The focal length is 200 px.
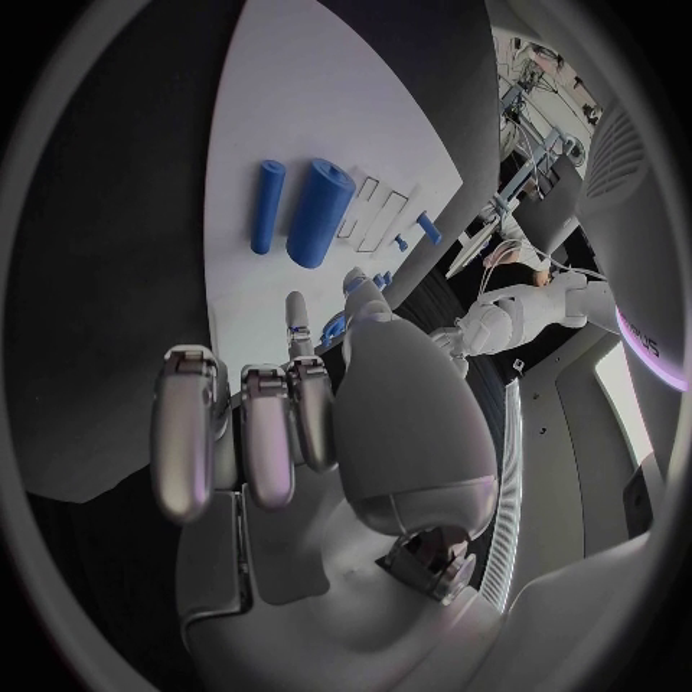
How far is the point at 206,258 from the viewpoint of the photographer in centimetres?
11.1

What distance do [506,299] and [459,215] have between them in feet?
0.711

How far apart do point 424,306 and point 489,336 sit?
52.24 inches

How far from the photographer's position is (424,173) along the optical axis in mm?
195

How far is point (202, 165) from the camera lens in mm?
71

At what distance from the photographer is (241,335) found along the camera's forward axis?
21.2 centimetres

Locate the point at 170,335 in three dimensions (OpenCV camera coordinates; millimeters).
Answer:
(-151, -7, 135)

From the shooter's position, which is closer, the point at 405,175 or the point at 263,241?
the point at 263,241

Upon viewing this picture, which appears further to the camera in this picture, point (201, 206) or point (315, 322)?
point (315, 322)

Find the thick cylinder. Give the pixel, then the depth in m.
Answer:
[319, 215], 0.118 m

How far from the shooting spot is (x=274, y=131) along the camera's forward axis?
0.263ft

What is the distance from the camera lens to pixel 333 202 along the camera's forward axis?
4.44 inches

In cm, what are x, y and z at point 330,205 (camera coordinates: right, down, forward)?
(-0.6, -7.3, 11.4)

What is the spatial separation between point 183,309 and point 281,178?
0.381ft

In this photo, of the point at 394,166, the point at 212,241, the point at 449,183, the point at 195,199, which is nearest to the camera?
the point at 195,199

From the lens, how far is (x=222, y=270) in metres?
0.129

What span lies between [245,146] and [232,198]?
2.7 cm

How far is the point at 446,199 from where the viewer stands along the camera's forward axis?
0.288 m
